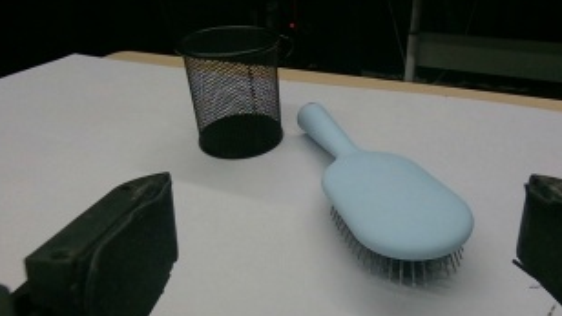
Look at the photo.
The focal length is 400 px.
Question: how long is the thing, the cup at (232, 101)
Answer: 125 millimeters

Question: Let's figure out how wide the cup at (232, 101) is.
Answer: 75 millimeters

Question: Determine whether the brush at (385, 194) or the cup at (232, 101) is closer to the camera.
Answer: the brush

